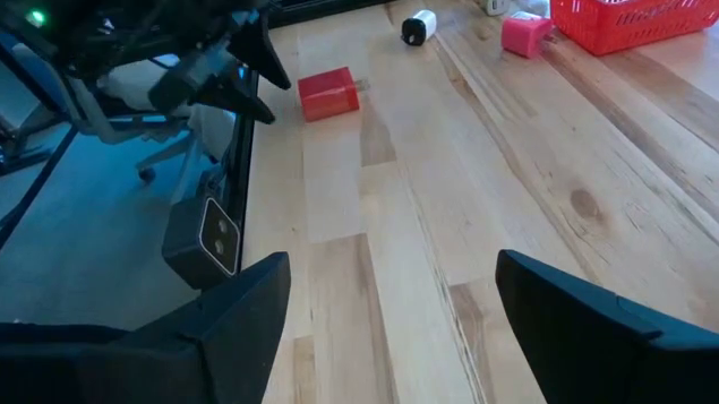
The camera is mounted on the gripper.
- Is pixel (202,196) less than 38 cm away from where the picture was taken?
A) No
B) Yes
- B) Yes
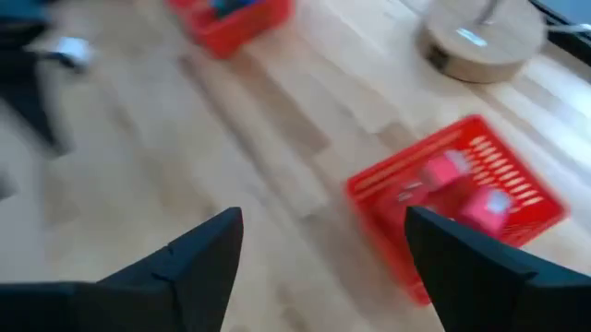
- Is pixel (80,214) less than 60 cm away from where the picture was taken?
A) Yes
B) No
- A) Yes
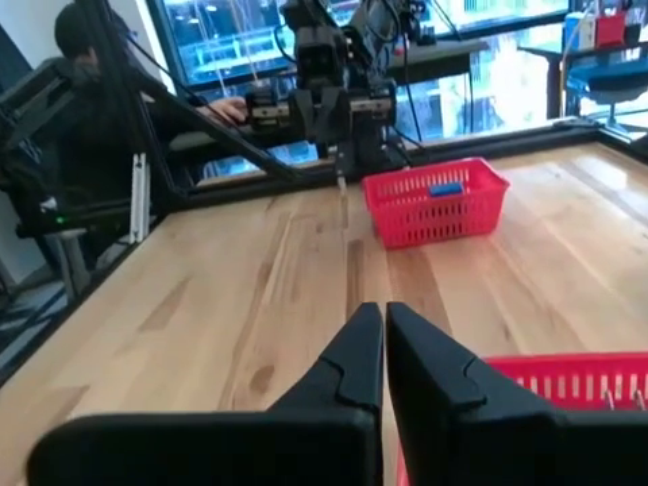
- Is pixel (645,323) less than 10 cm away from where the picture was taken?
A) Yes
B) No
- B) No
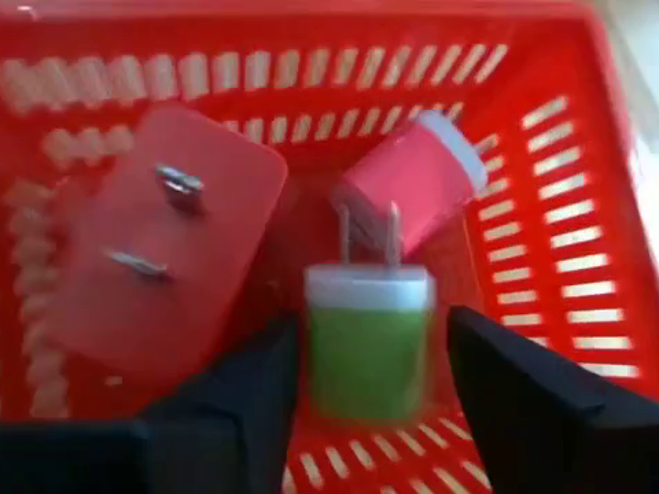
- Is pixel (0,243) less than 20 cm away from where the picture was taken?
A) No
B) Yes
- B) Yes
